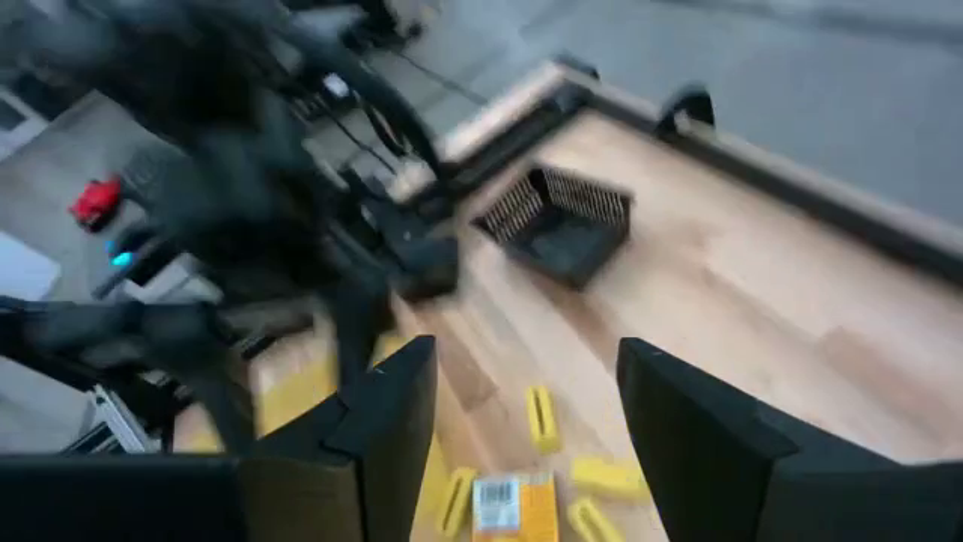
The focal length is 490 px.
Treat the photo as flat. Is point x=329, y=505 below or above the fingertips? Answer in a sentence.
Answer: In the photo, point x=329, y=505 is below the fingertips.
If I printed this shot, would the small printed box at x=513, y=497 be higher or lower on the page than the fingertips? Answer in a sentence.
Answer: The small printed box at x=513, y=497 is lower in the shot.
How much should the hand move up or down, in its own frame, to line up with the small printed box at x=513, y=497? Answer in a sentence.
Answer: In the gripper's own frame, the small printed box at x=513, y=497's up/down displacement from the approach line is 24.9cm down.
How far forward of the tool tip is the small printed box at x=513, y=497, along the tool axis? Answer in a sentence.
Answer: Looking down the gripper's axis, the fingertips are behind the small printed box at x=513, y=497 by 20.6cm.
